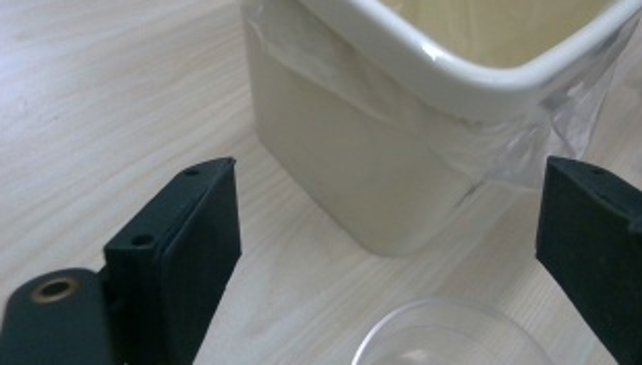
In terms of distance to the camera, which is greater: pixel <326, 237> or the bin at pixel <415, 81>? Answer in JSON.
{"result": "pixel <326, 237>"}
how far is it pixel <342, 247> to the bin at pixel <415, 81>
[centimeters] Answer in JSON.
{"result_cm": 14.0}
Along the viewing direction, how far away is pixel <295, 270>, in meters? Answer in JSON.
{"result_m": 0.252}
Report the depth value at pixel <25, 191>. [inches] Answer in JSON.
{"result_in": 10.5}
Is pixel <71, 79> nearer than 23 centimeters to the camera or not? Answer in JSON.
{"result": false}
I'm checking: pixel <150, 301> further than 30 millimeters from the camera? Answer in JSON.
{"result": true}
